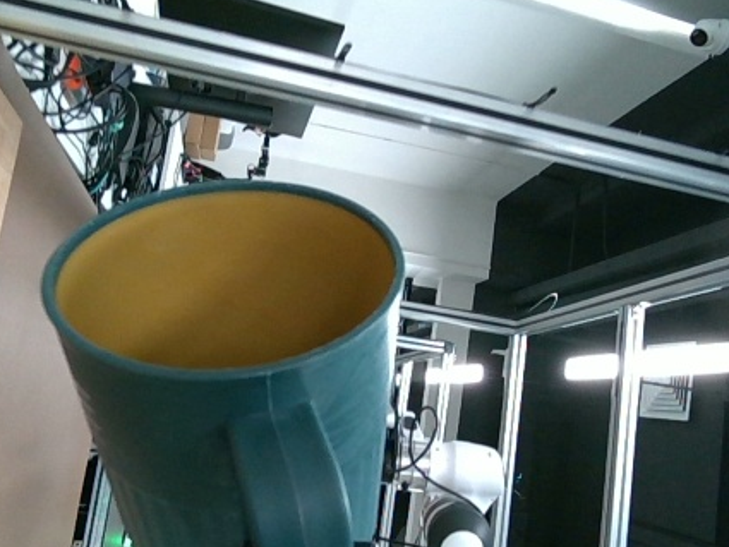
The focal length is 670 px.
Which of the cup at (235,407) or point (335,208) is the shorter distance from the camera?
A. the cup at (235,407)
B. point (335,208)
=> A. the cup at (235,407)
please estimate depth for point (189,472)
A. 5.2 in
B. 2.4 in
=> A. 5.2 in
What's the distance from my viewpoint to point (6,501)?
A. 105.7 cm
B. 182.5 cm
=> A. 105.7 cm
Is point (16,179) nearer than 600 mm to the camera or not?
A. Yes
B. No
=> B. No
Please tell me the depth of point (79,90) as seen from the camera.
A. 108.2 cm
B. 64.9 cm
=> A. 108.2 cm
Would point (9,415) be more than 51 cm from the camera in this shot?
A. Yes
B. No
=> A. Yes
